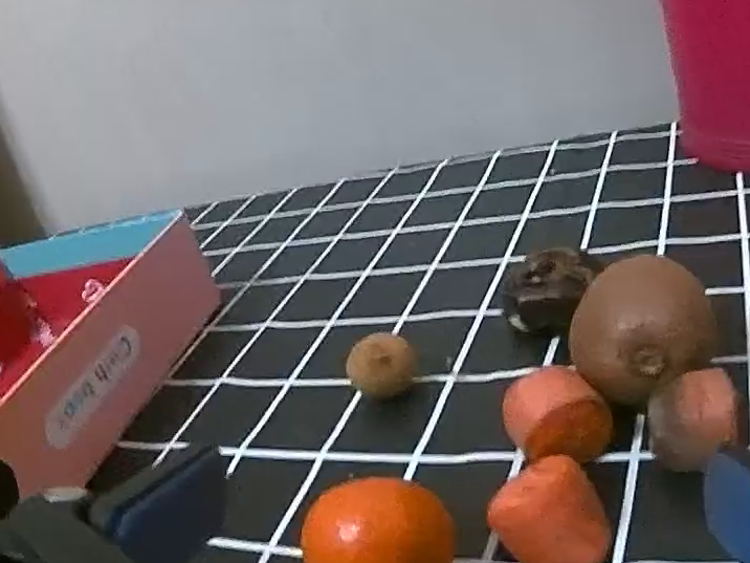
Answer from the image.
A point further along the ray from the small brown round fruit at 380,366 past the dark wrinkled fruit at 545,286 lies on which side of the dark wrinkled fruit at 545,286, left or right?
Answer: right
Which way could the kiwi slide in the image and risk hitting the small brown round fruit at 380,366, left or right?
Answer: left
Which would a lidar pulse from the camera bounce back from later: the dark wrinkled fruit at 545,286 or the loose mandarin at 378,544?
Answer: the dark wrinkled fruit
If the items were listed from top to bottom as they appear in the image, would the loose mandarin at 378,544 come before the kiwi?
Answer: no
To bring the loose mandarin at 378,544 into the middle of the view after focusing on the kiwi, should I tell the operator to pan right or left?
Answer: left
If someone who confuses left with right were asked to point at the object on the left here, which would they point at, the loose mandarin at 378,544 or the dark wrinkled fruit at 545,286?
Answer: the dark wrinkled fruit
